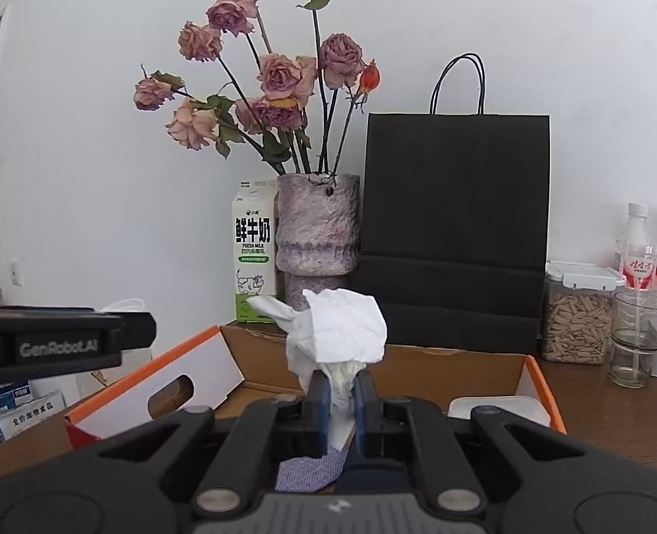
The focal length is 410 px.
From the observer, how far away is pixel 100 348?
11.8cm

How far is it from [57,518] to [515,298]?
526 millimetres

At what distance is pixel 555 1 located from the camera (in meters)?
0.481

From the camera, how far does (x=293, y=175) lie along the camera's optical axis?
1.879 feet

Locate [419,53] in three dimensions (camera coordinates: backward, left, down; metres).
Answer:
(-0.587, -0.143, -0.346)

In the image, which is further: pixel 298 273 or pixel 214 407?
pixel 298 273

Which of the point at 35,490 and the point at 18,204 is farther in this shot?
the point at 18,204

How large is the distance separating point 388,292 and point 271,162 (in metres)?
0.257

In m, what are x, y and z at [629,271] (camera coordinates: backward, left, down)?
(-0.464, -0.423, 0.002)

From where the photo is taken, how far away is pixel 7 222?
3.904 ft

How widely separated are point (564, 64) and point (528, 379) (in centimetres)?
49.1

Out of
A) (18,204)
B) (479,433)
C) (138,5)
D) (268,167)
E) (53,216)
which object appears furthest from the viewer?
(18,204)

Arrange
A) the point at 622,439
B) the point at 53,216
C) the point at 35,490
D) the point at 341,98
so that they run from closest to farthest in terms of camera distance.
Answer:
the point at 35,490
the point at 622,439
the point at 341,98
the point at 53,216

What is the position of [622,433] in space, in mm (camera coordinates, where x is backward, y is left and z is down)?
(-305, -292, 163)

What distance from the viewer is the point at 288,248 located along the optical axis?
1.971ft

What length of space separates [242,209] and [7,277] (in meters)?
1.285

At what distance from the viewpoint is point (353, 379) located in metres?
0.133

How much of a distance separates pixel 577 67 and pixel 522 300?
1.249ft

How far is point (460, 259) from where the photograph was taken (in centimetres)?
51.4

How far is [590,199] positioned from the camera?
20.62 inches

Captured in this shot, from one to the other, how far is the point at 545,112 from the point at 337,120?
0.328 m

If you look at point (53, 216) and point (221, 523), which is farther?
point (53, 216)

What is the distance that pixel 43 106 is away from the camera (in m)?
1.004
